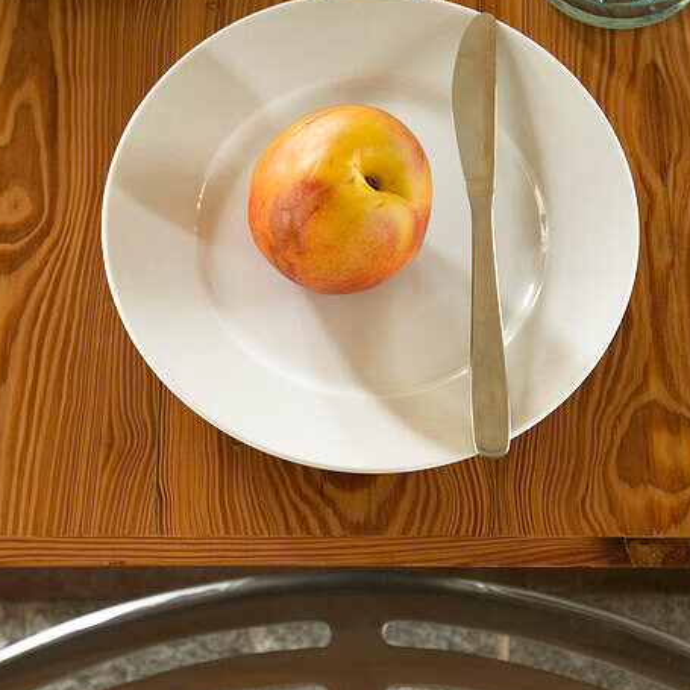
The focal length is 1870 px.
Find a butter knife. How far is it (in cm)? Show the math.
Position in the image: (481, 232)
Endpoints: (473, 18), (490, 455)
Size in pixels = √((490 - 473)² + (455 - 18)²) = 437 px
Actual size ≈ 16.9 cm
Distance from the camera = focal length · actual size / size in pixels = 1870 · 16.9 / 437 = 72.3 cm
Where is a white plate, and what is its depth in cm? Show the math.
Position in the image: (387, 329)
Endpoints: (102, 229), (637, 244)
Size in pixels = √((637 - 102)² + (244 - 229)²) = 535 px
Actual size ≈ 20.6 cm
Distance from the camera = focal length · actual size / size in pixels = 1870 · 20.6 / 535 = 72.0 cm
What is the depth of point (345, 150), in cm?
69.1
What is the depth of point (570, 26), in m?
0.782
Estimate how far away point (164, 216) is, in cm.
72.1
